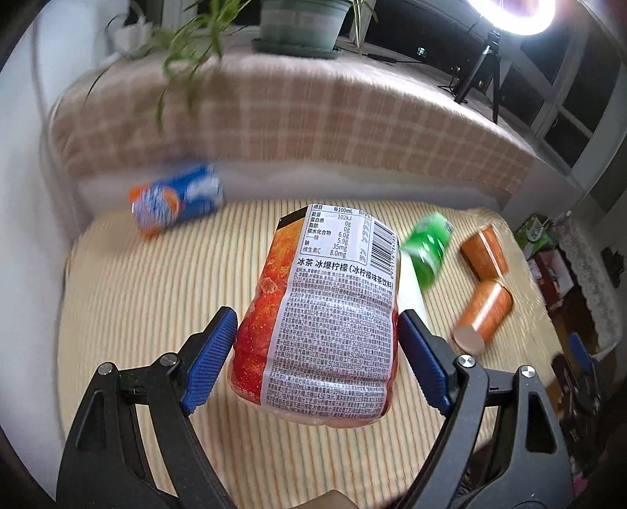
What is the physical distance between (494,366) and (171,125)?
21.36 inches

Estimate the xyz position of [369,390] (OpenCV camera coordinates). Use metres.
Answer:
(0.021, 0.054, 0.079)

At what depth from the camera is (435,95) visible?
29.9 cm

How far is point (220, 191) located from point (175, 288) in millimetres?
136

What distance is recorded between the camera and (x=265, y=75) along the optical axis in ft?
0.70

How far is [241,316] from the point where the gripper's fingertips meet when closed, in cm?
13.9

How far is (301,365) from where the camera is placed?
79 millimetres

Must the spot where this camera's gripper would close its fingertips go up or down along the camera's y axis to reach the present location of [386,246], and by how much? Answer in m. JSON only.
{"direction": "up", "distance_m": 0.035}

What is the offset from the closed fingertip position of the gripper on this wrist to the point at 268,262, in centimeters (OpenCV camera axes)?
(-2.2, -2.8, -1.5)

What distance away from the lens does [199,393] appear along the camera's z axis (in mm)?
67

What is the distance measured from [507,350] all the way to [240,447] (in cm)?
38.5

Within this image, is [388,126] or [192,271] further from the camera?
[388,126]

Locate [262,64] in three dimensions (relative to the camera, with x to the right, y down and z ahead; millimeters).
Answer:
(-59, -209, 211)

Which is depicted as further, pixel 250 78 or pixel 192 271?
pixel 192 271

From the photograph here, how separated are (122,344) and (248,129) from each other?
294 millimetres

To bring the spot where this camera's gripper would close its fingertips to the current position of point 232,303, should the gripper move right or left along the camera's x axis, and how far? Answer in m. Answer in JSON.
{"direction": "left", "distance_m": 0.088}

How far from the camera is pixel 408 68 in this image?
459mm

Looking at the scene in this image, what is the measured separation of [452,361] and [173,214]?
0.31m

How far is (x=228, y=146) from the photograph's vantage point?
0.912ft

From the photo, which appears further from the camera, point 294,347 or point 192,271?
point 192,271

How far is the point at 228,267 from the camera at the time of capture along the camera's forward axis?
0.27m

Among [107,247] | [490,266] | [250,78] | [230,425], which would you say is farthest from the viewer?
[490,266]

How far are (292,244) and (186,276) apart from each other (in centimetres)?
20.0

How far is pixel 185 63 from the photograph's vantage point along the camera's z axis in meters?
0.16

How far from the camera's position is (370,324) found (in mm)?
91

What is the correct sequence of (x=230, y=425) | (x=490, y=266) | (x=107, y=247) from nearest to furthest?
(x=230, y=425)
(x=107, y=247)
(x=490, y=266)

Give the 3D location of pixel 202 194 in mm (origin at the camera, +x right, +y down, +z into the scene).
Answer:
(-139, -66, 273)
